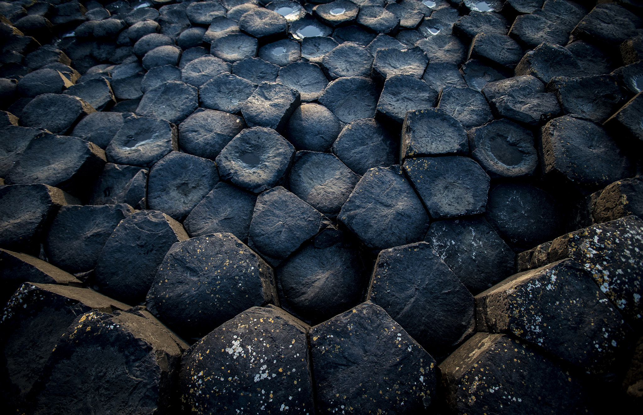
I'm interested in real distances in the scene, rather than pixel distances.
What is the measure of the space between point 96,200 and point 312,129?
1590 mm

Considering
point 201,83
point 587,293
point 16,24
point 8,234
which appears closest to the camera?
point 587,293

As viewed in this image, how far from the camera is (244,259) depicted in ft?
4.68

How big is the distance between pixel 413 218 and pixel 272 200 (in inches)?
33.2

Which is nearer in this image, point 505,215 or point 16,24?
point 505,215

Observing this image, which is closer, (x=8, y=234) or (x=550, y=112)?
(x=8, y=234)

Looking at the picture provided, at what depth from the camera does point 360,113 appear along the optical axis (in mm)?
2191

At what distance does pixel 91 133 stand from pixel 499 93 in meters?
3.12

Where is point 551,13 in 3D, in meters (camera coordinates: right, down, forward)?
(2.10, -1.78, 2.54)

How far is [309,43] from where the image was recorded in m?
2.68

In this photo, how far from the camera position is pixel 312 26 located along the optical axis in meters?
2.87

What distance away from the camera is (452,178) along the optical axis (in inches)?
66.9

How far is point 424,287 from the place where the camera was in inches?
55.5

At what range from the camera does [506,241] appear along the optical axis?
169 cm

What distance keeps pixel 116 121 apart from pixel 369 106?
2.05m

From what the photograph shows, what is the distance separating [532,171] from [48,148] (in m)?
3.28

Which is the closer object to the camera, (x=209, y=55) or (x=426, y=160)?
(x=426, y=160)

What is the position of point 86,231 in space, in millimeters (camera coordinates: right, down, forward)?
(-1431, 147, 1694)

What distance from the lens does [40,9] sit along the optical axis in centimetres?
347

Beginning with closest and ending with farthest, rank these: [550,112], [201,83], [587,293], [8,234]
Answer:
[587,293], [8,234], [550,112], [201,83]

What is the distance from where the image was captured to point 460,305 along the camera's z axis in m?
1.42

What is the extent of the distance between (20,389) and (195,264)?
85cm

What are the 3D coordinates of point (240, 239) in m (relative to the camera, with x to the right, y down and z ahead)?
(-0.49, 0.20, 1.70)
